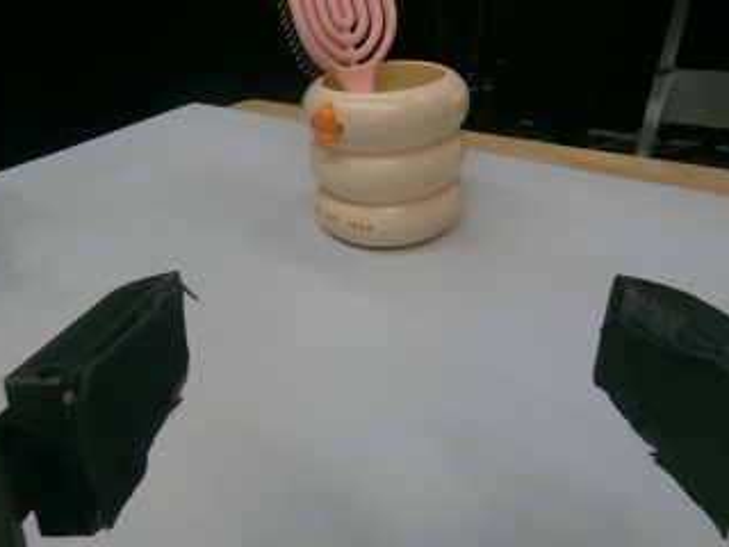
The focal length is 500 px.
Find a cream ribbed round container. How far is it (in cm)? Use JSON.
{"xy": [386, 153], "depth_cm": 28.6}
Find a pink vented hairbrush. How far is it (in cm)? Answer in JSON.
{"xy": [342, 28], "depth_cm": 30.6}
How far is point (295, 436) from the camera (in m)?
0.209
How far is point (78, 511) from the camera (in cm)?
6.3
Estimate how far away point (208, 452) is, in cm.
20.7
